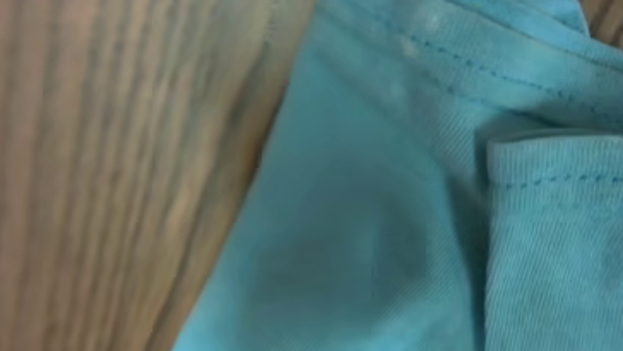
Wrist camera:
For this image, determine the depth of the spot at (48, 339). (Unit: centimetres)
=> Around 16.5 cm.
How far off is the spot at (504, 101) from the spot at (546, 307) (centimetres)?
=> Looks like 4.7 cm.
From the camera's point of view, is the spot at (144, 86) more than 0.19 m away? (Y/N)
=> N
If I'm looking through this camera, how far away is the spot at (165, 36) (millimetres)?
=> Looks like 137 mm.
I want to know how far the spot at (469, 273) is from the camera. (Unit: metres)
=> Somewhere near 0.127 m.
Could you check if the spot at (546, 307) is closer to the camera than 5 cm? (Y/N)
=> N
